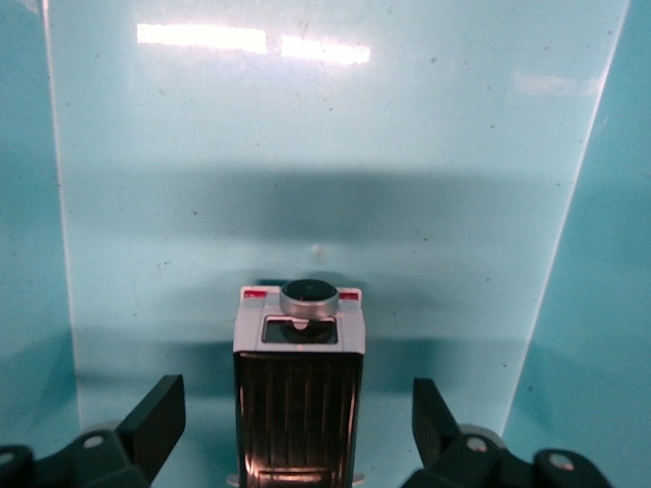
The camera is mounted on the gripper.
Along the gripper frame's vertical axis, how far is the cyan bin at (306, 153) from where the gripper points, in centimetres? It's 9.7 centimetres up.
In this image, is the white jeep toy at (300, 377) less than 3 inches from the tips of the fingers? yes
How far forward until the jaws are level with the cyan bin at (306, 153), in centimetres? About 0.5 centimetres along the axis.
